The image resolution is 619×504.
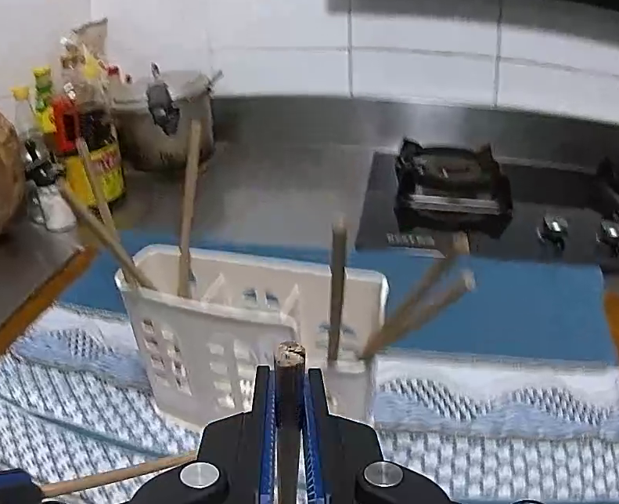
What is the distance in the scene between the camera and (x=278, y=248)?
636 millimetres

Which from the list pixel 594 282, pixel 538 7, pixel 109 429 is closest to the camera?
pixel 109 429

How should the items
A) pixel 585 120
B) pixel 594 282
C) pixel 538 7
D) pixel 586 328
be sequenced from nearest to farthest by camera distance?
pixel 586 328, pixel 594 282, pixel 538 7, pixel 585 120

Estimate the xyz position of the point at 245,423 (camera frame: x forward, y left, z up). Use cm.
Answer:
(9.4, 1.3, -3.5)

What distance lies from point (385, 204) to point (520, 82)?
1.536 feet

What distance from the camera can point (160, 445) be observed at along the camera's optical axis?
37.7cm

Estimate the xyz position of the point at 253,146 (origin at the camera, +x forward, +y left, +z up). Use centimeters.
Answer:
(111.0, 13.1, 24.7)

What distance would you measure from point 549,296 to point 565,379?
0.402ft

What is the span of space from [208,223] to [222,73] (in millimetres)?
479

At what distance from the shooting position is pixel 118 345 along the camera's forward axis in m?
0.492

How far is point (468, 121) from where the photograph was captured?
100.6 centimetres

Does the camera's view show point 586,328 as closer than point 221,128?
Yes

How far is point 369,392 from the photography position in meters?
0.332

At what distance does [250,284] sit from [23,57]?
858mm

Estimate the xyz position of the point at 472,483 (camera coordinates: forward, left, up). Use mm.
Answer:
(335, -131, -181)

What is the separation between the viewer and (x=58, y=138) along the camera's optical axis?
0.766 metres

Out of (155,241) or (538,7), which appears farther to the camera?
(538,7)

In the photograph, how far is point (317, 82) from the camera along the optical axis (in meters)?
1.055

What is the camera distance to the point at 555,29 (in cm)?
87.7

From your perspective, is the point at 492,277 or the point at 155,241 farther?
the point at 155,241

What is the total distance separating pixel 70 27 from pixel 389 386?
1084mm

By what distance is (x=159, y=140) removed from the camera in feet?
3.088

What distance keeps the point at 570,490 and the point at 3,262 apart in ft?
2.735
